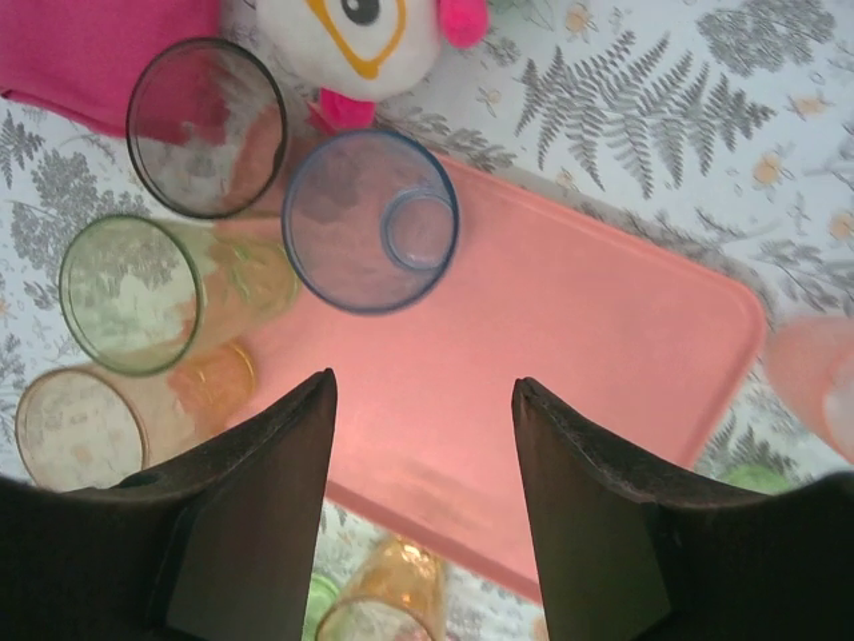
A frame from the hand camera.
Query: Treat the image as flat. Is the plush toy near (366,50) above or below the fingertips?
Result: above
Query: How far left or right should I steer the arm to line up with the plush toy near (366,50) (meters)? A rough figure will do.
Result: left 0.04m
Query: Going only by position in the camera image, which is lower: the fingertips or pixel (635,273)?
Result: the fingertips
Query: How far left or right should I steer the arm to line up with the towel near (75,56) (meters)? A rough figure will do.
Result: left 0.22m
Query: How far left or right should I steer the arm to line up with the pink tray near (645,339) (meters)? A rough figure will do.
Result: right 0.15m
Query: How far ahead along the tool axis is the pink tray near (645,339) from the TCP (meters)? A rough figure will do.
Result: 0.14m
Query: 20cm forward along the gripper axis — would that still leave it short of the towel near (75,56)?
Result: yes
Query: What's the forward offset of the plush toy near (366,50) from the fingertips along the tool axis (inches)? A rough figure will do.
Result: 9in
